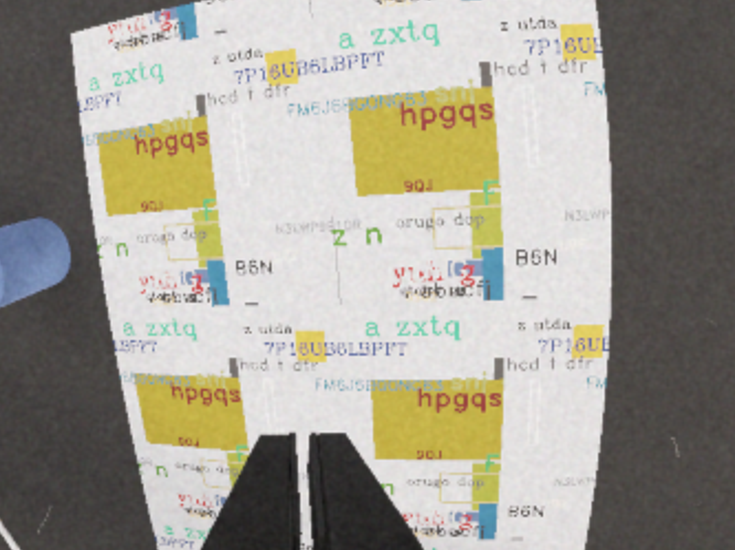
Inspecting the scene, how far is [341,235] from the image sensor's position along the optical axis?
0.23 m

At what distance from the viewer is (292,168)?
0.23 metres

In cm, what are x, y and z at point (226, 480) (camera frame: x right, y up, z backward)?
(-6.3, -9.5, -26.9)

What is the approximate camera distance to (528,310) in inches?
8.93

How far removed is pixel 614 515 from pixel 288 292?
0.557ft

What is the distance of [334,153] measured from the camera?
0.23m

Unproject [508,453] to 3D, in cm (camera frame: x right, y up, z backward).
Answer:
(5.9, -7.2, -24.2)

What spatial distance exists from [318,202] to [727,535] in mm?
234

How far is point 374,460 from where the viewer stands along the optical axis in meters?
0.25

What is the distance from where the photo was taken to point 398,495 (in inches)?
10.03

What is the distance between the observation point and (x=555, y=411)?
0.768 feet

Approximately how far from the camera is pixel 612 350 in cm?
22.5

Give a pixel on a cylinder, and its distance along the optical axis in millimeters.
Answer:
(7, 263), 214 millimeters

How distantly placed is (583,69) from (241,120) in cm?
12.8
